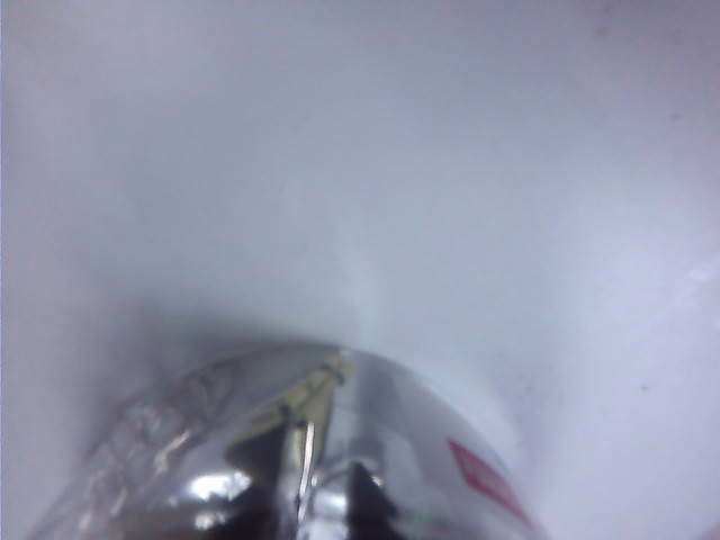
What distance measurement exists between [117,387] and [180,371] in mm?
13

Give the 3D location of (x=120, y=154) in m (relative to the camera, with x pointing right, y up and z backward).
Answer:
(-0.046, 0.022, -0.096)

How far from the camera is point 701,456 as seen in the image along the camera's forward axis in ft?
0.395

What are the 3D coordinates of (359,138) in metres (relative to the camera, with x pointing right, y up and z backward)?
(-0.002, 0.026, -0.099)

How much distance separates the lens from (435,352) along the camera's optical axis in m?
0.109

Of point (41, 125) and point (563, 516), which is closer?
point (41, 125)

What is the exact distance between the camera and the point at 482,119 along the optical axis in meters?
0.100

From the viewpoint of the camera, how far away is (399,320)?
10.7cm

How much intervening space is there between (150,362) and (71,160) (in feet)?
0.136

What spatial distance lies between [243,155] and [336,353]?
46mm

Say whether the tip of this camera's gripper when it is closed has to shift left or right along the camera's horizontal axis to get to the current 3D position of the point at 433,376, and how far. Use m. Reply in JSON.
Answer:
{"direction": "right", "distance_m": 0.023}

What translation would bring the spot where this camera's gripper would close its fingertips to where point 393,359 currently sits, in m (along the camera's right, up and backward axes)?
(0.014, 0.019, -0.014)

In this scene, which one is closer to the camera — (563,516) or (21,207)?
(21,207)

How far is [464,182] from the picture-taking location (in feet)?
0.336

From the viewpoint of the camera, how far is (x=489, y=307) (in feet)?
0.355

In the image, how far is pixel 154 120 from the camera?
0.095 m

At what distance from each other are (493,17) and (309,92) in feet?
0.123

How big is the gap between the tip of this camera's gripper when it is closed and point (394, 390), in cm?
2.7

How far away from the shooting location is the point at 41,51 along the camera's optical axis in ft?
0.300

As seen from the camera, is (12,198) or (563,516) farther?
(563,516)

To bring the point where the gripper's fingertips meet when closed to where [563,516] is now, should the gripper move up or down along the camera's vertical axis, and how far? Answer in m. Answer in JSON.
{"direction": "down", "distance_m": 0.020}

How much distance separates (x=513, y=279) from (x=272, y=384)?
55mm

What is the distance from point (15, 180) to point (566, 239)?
0.354 feet

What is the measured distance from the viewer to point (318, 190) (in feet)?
0.329

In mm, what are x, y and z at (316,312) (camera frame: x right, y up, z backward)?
(-11, -8, -105)
